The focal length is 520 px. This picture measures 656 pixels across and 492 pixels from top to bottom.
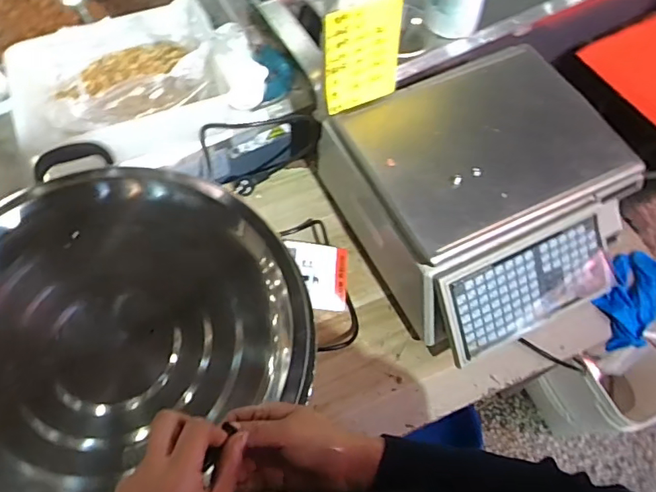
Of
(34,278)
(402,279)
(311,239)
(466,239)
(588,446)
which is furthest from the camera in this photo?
(588,446)

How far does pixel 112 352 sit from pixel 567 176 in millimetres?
640

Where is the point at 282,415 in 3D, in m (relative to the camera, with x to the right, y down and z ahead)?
(-0.038, 0.142, 0.438)

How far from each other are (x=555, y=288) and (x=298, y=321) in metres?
0.405

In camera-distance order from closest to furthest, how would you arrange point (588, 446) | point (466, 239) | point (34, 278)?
1. point (34, 278)
2. point (466, 239)
3. point (588, 446)

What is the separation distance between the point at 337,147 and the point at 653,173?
109.3cm

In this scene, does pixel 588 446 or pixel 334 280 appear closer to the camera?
pixel 334 280

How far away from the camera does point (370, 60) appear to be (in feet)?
2.385

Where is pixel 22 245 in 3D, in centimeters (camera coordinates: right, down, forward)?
(-35.2, 0.0, 59.1)

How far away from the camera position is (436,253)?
0.685 m

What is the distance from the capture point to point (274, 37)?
3.141 feet

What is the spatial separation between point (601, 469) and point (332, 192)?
115.3 cm

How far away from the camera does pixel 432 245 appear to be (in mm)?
689

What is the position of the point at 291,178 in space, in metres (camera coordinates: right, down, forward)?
(-0.066, -0.123, 0.947)

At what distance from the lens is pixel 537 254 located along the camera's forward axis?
0.742 m

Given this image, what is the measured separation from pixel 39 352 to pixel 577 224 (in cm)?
71.2

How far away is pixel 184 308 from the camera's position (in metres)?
0.607

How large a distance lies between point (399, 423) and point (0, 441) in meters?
0.500

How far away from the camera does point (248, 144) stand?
3.078 feet

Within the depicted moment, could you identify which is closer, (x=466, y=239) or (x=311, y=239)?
(x=466, y=239)

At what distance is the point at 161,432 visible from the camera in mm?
373

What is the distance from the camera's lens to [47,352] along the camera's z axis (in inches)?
22.70
